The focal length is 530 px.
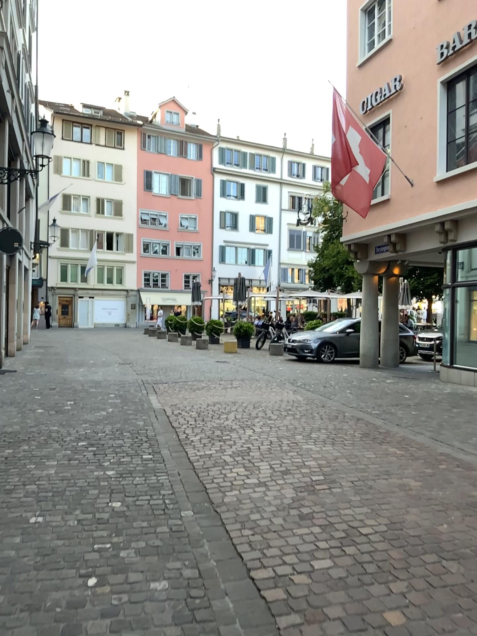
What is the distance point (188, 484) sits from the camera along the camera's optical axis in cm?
435

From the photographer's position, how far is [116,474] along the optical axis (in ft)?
14.8

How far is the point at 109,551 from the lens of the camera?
3.11m

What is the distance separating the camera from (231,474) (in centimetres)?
457

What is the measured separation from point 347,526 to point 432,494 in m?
1.00

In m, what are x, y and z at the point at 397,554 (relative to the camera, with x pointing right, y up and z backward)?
(0.92, -1.40, -3.06)

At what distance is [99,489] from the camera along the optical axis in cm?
416

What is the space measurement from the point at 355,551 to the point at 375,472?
5.27 feet

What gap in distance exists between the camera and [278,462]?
4.88m

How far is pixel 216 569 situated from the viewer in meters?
2.92

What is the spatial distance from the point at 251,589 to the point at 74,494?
1855 mm

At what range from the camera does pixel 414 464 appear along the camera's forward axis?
4.84 m

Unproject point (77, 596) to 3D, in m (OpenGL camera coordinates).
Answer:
(-0.78, -1.39, -2.60)

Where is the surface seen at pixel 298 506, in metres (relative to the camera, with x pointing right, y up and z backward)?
(0.44, -1.41, -3.83)

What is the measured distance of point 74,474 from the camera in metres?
4.42
